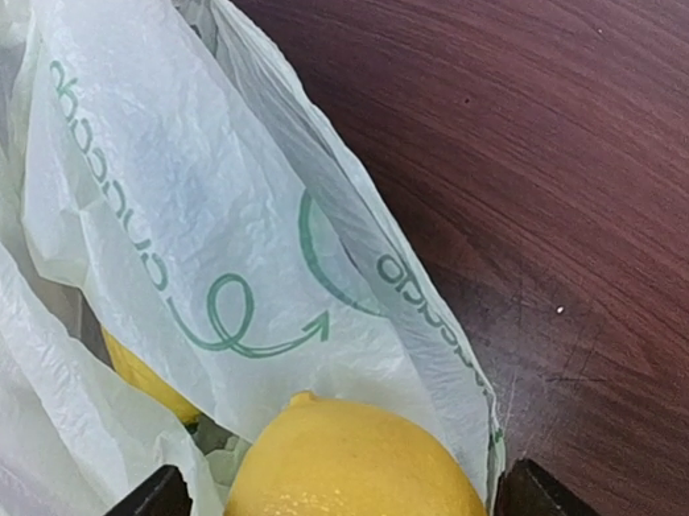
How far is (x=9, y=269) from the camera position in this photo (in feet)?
0.368

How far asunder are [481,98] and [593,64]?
8.2cm

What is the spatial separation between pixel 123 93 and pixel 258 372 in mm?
79

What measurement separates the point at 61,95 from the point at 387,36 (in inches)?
8.01

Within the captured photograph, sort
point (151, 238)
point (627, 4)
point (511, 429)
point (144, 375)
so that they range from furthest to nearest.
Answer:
point (627, 4)
point (511, 429)
point (144, 375)
point (151, 238)

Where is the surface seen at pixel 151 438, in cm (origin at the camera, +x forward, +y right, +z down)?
(11.7, -5.7, 5.4)

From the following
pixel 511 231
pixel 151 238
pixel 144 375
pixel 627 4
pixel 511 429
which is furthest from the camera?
pixel 627 4

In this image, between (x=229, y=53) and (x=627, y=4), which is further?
(x=627, y=4)

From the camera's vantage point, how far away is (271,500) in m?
0.081

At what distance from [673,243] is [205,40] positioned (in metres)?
0.229

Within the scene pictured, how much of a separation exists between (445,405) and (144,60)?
0.135 metres

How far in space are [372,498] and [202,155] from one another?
0.283 feet

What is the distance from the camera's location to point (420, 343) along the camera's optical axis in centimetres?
13.9

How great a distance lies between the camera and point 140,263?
4.22 inches

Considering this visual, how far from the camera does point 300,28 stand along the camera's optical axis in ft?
0.860

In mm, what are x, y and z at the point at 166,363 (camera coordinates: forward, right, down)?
(109, -46, 28)

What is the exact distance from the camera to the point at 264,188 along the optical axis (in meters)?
0.108

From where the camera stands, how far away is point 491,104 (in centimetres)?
22.1

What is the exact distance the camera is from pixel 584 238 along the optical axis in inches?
7.42

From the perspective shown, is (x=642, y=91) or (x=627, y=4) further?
(x=627, y=4)

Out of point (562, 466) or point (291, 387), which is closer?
point (291, 387)

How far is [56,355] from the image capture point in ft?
0.370

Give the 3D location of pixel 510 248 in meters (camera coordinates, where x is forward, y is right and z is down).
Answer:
(0.192, 0.074, -0.004)
